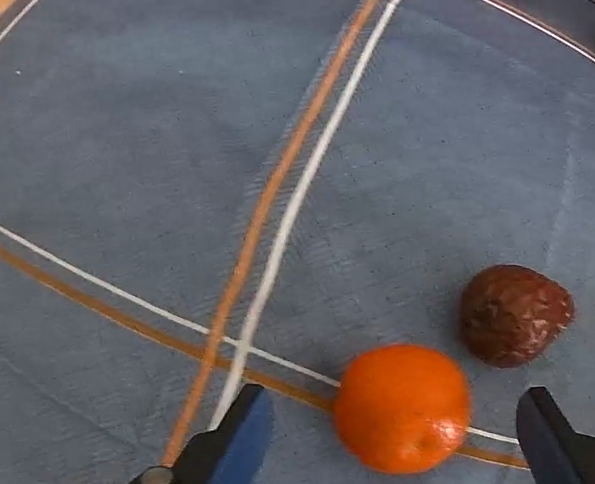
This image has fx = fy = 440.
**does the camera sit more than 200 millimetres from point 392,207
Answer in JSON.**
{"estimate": false}

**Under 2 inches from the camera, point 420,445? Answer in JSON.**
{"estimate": false}

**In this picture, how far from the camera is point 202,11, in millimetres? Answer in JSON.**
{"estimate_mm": 186}

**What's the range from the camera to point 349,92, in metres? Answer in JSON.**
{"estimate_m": 0.171}

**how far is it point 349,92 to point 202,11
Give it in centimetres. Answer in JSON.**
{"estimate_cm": 8.6}

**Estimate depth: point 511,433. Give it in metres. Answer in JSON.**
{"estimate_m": 0.127}

